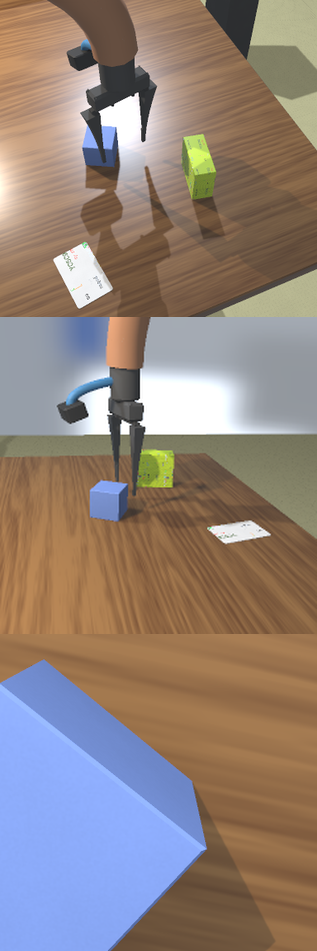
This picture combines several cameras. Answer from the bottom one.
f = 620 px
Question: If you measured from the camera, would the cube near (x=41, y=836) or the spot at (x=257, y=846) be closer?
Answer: The cube near (x=41, y=836)

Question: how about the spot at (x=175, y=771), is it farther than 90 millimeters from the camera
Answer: Yes

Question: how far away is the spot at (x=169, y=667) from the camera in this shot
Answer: 154 millimeters

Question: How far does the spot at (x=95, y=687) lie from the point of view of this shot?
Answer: 155 millimeters

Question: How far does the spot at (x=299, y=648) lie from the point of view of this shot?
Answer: 153 millimeters

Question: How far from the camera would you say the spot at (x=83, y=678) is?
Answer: 154 millimeters

